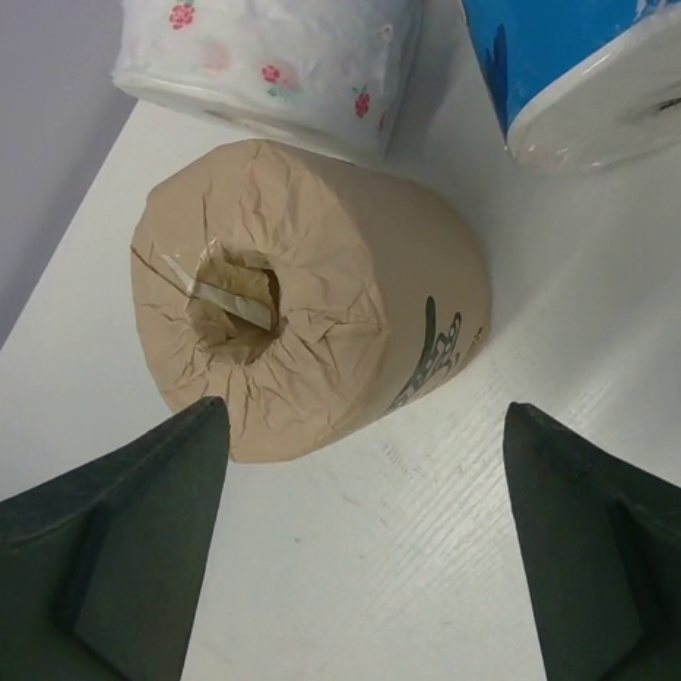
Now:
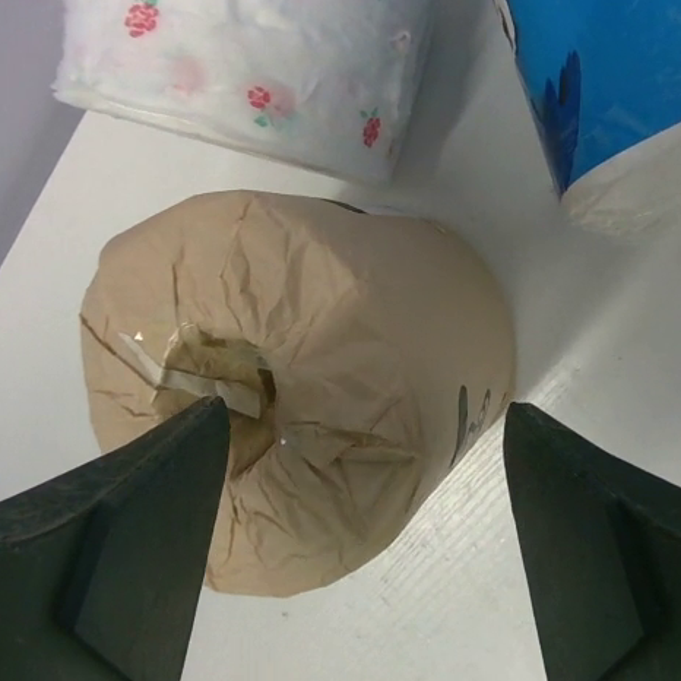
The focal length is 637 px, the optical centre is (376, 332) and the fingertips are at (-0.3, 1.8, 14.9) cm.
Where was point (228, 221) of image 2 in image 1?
[245, 160]
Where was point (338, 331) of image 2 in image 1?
[325, 238]
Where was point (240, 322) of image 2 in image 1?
[253, 236]
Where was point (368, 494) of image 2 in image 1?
[349, 364]
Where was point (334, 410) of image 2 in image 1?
[321, 298]
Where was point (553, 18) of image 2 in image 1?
out of view
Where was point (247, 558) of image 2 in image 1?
[258, 428]
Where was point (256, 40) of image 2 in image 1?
[268, 29]
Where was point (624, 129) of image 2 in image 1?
[536, 78]
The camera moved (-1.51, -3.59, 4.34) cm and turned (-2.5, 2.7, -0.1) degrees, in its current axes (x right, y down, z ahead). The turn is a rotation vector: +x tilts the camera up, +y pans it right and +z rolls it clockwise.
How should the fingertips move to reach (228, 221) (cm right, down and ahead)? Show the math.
In image 1: (245, 160)
Lens distortion: small
Corrected for the turn = (245, 160) rotated by (2.5, -2.7, 0.1) degrees = (212, 127)
Parallax in y = 127 - 221 = -94 px
Pixels from centre = 127 - 332 = -205 px
Depth = (focal length · move down - pixels from centre · move ahead) / parallax = (637 · (-3.59) - (-205) · 4.34) / (-94) = (-2286.83 - (-889.7)) / (-94) = -1397.13 / (-94) = 14.9 cm
Right of the camera = (x - centre x) · depth / focal length = (228 - 376) · 14.9 / 637 = -3.5 cm
Down from the camera = (y - centre y) · depth / focal length = (221 - 332) · 14.9 / 637 = -2.6 cm
From the fingertips = (right, down, depth) - fingertips = (-3.5, -2.6, 14.9) - (-0.3, 1.8, 14.9) = (-3.2, -4.4, 0.0) cm
Would the fingertips close on that exact spot? no
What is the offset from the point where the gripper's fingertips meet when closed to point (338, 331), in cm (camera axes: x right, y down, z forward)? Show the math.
In image 1: (325, 238)
Lens distortion: small
Corrected for the turn = (325, 238) rotated by (2.5, -2.7, 0.1) degrees = (294, 209)
Parallax in y = 209 - 331 = -122 px
Pixels from centre = 209 - 332 = -123 px
Depth = (focal length · move down - pixels from centre · move ahead) / parallax = (637 · (-3.59) - (-123) · 4.34) / (-122) = (-2286.83 - (-533.82)) / (-122) = -1753.01 / (-122) = 14.4 cm
Right of the camera = (x - centre x) · depth / focal length = (338 - 376) · 14.4 / 637 = -0.9 cm
Down from the camera = (y - centre y) · depth / focal length = (331 - 332) · 14.4 / 637 = 0.0 cm
From the fingertips = (right, down, depth) - fingertips = (-0.9, 0.0, 14.4) - (-0.3, 1.8, 14.9) = (-0.6, -1.8, -0.5) cm
Would the fingertips close on that exact spot? maybe
